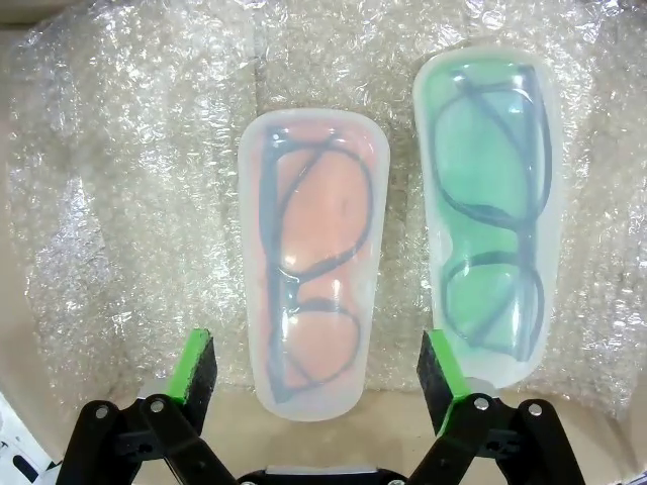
[INFO] the bubble wrap located at (132, 182) depth (from camera): 17.1 cm
[INFO] depth to the green pack located at (490, 202): 14.5 cm
[INFO] camera-to-spot at (128, 189) distance: 17.2 cm
[INFO] the pink pack located at (311, 274) distance from the bubble wrap located at (132, 182): 10.5 cm
[INFO] estimated depth of the pink pack located at (311, 274): 17.3 cm
[INFO] direct distance the spot at (118, 84)–the green pack located at (490, 202): 18.4 cm
[INFO] the spot at (467, 298) range from camera: 16.4 cm
